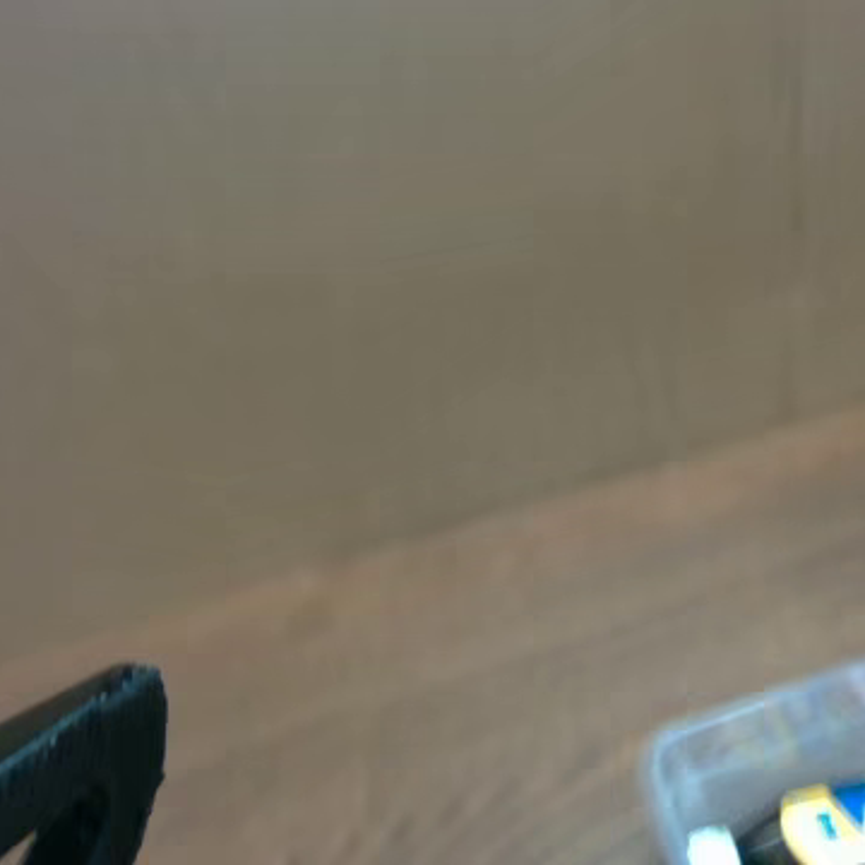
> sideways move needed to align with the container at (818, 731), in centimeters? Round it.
15 to the right
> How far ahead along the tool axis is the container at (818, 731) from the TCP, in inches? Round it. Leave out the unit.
9
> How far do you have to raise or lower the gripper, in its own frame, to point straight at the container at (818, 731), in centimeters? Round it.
25 down
